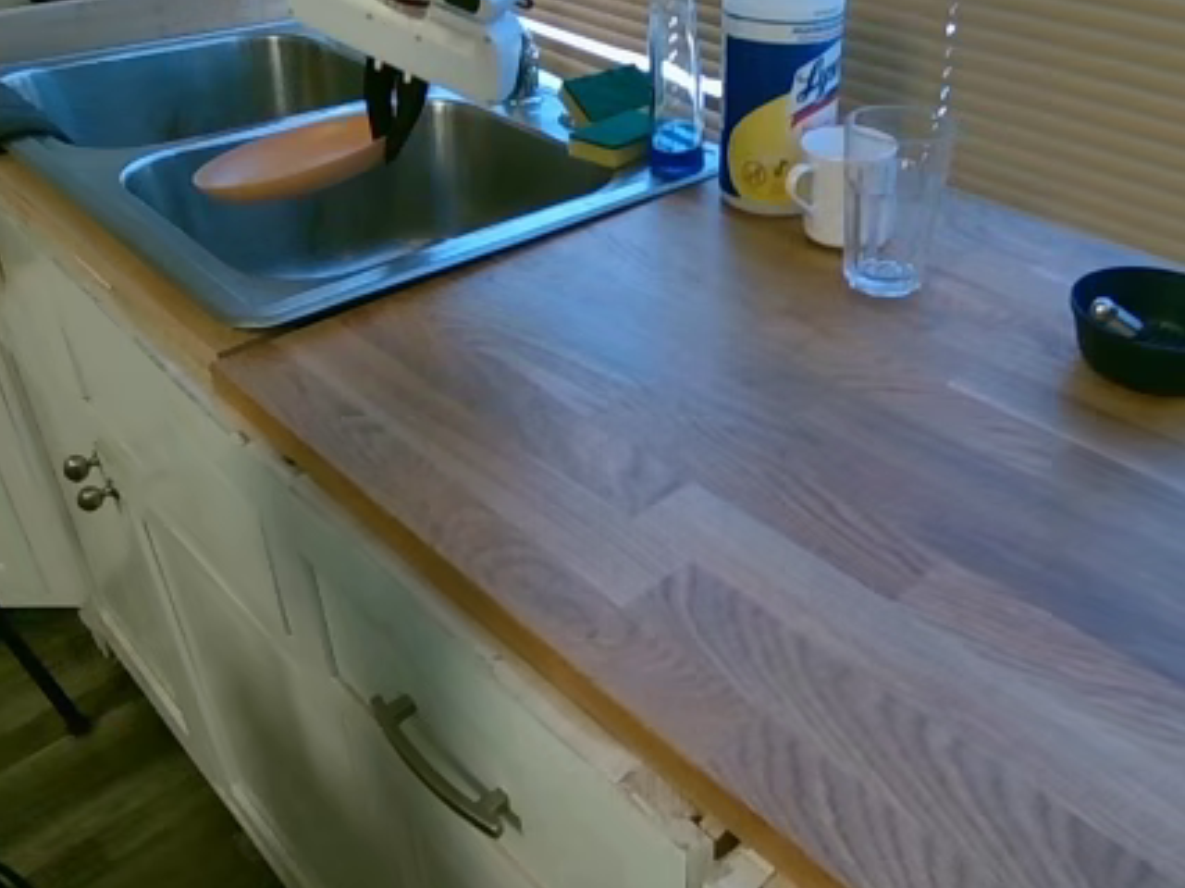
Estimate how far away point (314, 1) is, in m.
0.905
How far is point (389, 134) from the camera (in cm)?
96.4
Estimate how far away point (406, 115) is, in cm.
94.8
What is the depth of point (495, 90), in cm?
89.6
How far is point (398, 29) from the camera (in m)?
0.895
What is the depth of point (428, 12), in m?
0.878
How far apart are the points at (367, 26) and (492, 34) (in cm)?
11.8
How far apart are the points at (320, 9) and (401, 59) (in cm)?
7.8
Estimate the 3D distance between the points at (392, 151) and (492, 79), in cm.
14.0
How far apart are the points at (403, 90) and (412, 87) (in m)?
0.009
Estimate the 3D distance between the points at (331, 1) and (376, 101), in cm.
8.8
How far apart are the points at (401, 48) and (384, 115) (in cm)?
7.2
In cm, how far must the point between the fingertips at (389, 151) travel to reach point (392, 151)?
1.7
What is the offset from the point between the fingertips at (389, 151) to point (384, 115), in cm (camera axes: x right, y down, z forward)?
0.5, -2.5, -3.4
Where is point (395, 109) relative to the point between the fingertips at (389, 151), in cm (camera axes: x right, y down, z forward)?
1.6, -2.8, -4.1
